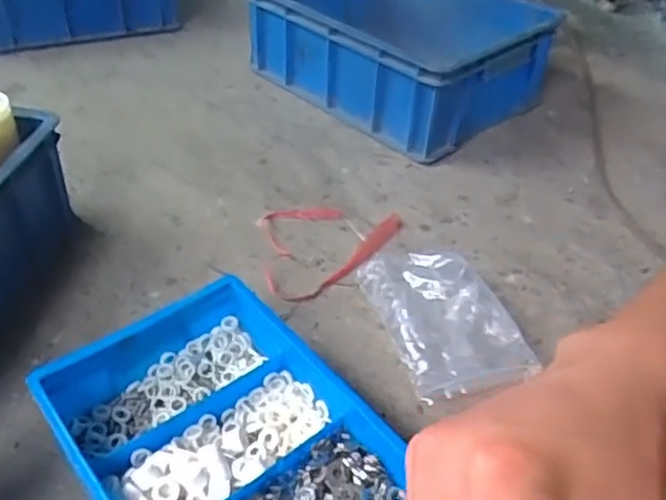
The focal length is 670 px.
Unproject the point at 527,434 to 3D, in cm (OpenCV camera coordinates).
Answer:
(6.2, 5.9, 21.6)

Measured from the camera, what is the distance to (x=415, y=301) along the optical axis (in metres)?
0.685

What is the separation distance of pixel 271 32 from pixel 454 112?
331mm

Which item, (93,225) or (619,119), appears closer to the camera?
(93,225)

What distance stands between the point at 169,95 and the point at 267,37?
0.182 m

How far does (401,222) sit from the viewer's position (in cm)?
83.1

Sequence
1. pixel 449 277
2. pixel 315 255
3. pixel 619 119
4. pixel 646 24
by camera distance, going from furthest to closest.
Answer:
pixel 646 24 > pixel 619 119 > pixel 315 255 > pixel 449 277

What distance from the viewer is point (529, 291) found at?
0.752m

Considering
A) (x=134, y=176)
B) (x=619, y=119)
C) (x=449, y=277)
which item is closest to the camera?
(x=449, y=277)

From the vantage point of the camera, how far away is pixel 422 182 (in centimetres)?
90.9

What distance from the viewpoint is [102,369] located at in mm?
567

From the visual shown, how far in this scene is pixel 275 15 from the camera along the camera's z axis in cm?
102.5

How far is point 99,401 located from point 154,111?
561mm

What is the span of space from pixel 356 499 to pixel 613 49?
1119mm

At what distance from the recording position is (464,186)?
2.965ft

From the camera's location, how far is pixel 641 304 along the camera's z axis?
30.7 cm

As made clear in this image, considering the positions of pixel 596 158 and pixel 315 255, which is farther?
pixel 596 158

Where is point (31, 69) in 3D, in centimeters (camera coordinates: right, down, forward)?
(-50.7, -30.3, 112.5)

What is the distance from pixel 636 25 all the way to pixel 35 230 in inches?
49.67

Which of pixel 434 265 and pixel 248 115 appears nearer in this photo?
pixel 434 265

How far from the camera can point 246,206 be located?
2.781 feet

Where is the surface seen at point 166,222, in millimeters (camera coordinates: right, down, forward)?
(-203, -34, 818)

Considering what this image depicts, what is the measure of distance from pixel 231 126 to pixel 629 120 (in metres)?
0.631
